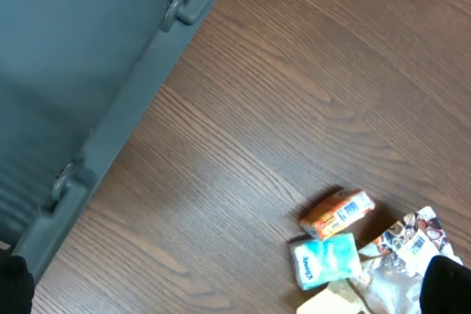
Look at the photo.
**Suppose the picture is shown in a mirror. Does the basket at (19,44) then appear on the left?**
no

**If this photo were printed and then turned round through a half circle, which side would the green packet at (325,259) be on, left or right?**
left

